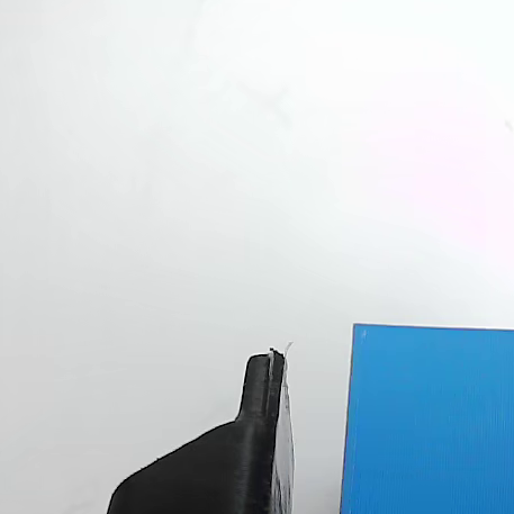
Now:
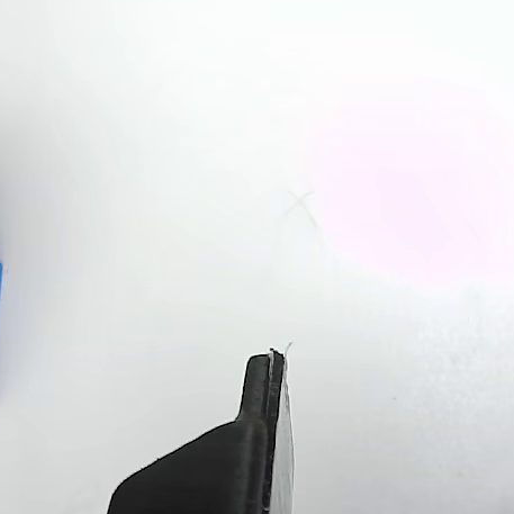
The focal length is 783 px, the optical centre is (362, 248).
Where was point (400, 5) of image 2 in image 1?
out of view
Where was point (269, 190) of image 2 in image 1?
out of view
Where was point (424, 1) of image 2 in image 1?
out of view
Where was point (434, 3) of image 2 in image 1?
out of view
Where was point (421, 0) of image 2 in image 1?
out of view
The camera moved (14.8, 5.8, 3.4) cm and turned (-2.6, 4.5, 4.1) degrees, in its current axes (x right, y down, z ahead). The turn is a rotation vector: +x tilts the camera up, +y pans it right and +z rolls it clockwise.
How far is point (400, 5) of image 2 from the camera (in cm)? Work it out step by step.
In image 1: out of view, so can't triangulate
Depth by eye ≈ 26.8 cm
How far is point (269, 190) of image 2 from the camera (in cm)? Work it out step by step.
In image 1: out of view, so can't triangulate
Depth by eye ≈ 23.8 cm
